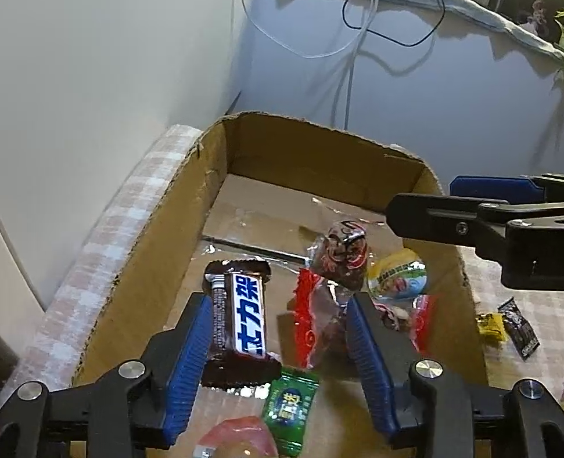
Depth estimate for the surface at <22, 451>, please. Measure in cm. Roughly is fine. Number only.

5

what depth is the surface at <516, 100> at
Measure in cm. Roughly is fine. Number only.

61

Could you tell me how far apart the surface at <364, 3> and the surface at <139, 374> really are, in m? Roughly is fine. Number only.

0.68

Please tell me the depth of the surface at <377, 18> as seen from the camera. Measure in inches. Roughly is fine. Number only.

22

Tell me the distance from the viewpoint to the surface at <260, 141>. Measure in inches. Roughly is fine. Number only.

11

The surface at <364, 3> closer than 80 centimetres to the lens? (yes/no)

yes

